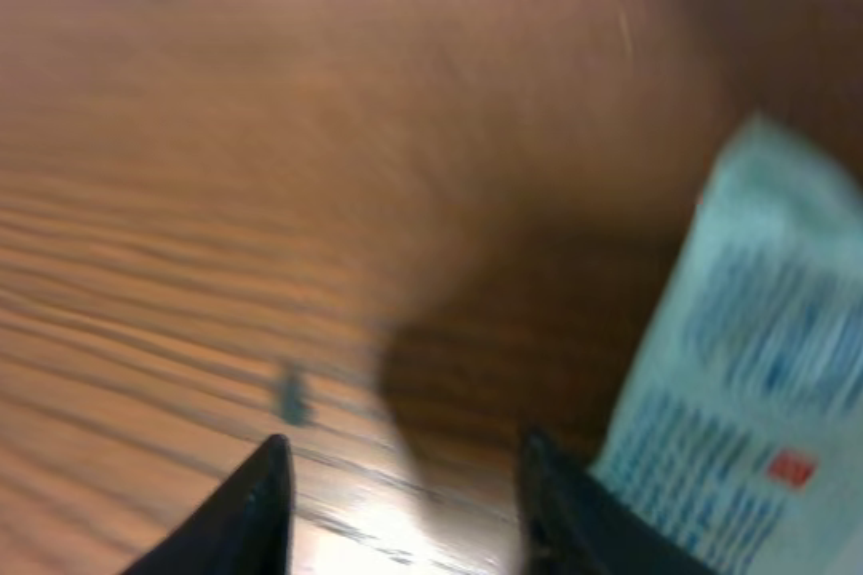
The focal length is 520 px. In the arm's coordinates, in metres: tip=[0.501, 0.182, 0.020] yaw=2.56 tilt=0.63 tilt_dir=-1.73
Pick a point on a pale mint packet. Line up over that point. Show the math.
Pale mint packet: pixel (753, 460)
Going straight down, the gripper lands at: (423, 451)
Error right in the picture ≈ 0.065 m
Error up in the picture ≈ 0.002 m
Picture right, in the arm's axes = (cos(yaw), sin(yaw)) = (cos(2.56), sin(2.56)) = (-0.836, 0.549)
Picture up, in the arm's axes = (-sin(yaw), cos(yaw)) = (-0.549, -0.836)
Move = error right × picture right + error up × picture up = 0.065 × (-0.836, 0.549) + 0.002 × (-0.549, -0.836) = (-0.055, 0.034) m
Goal = tip + move = (0.501, 0.182) + (-0.055, 0.034) = (0.446, 0.216) m
Distance to move = √((-0.055)² + 0.034²) = 0.065 m
Lined up before the move (within 0.02 m)? 0.065 ≥ 0.02, so no
